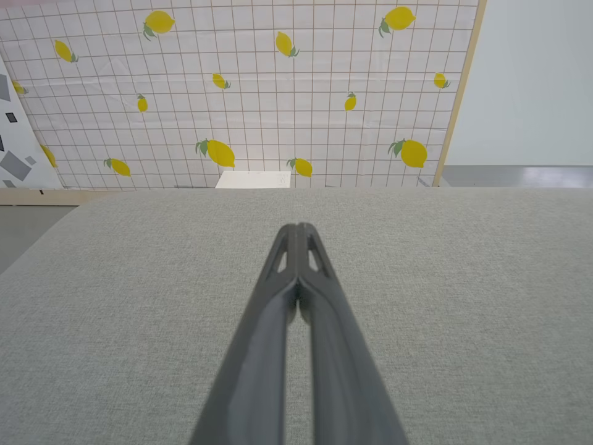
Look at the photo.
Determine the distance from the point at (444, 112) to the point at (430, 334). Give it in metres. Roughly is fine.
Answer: 0.75 metres
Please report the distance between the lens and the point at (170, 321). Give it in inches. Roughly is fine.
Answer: 10 inches
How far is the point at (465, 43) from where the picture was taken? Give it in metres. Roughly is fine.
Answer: 0.72 metres
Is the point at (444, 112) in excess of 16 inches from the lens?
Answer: yes
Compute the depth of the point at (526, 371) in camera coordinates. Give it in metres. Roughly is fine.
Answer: 0.21 metres
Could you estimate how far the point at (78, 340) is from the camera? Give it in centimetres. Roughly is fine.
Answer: 23 centimetres
